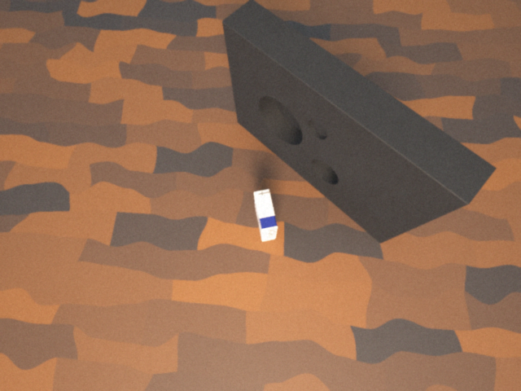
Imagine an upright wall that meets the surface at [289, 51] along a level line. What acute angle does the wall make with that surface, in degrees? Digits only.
90
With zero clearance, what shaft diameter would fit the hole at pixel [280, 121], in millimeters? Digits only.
51
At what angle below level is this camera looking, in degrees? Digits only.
71
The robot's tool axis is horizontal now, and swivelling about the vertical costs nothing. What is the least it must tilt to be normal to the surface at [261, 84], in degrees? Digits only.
0
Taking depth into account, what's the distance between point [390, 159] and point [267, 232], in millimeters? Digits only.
112
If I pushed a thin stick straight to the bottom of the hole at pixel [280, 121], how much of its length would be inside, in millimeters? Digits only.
19
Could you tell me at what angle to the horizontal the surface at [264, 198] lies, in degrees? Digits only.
0
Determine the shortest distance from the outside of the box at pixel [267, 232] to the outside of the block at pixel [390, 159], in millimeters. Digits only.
47
